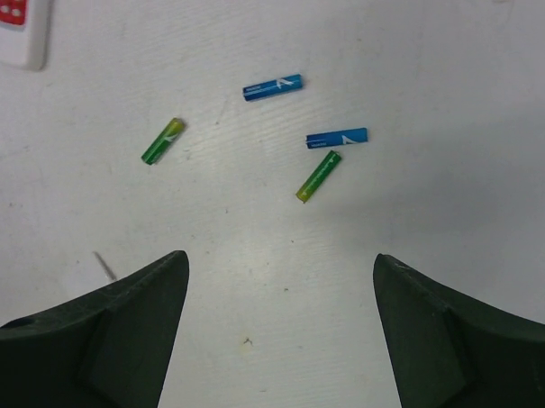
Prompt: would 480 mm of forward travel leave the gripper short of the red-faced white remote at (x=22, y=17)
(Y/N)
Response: N.

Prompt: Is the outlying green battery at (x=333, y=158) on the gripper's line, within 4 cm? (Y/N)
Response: N.

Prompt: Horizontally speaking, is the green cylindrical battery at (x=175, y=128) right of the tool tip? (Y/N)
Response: N.

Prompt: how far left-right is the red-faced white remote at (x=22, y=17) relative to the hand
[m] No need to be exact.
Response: Left 0.19 m.

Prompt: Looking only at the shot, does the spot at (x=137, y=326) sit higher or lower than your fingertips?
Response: Lower.

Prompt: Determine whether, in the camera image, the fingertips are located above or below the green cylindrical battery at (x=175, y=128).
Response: Below.

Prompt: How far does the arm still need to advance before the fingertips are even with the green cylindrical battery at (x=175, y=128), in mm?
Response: ~142 mm.

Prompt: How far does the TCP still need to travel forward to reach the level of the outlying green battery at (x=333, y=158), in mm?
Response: ~113 mm.

